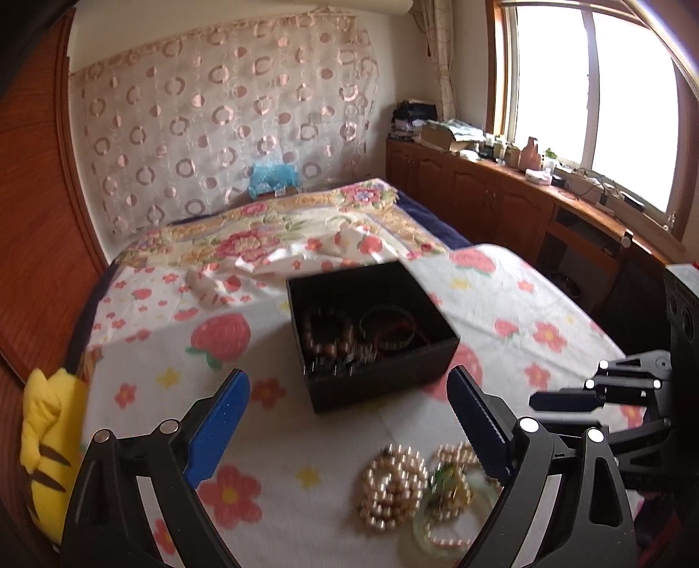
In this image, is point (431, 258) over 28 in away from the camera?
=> no
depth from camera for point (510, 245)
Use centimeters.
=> 128.5 cm
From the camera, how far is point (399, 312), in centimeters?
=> 29.3 cm
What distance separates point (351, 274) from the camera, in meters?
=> 0.285 m
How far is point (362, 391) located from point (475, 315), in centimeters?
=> 18.2 cm
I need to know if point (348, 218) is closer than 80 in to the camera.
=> yes
